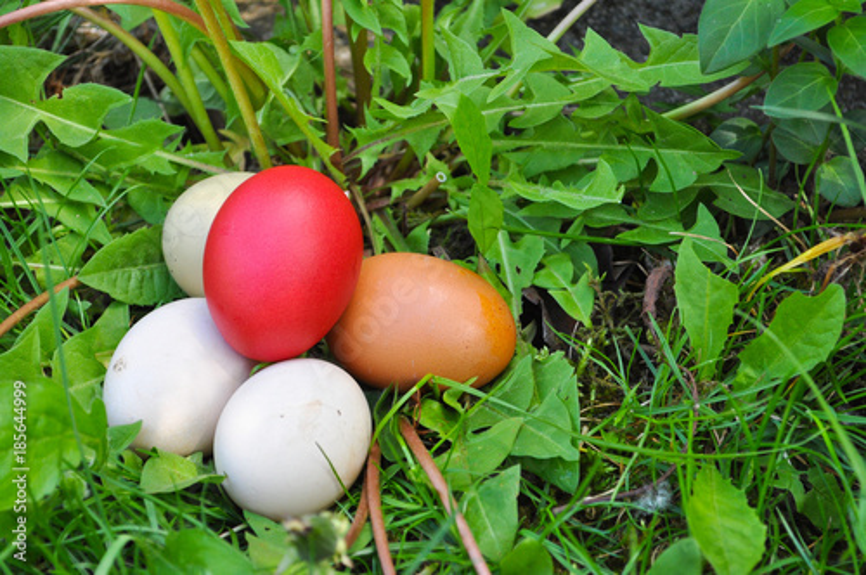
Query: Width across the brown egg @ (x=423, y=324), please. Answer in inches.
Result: 1.5 in
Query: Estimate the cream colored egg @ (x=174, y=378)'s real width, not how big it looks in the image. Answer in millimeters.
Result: 45 mm
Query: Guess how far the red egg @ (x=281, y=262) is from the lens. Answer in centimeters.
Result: 35.2 cm
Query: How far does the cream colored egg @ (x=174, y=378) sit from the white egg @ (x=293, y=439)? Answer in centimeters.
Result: 4.2 cm
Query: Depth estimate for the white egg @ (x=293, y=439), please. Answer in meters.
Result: 0.336 m
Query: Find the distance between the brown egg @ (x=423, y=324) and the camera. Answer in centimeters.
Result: 36.6 cm
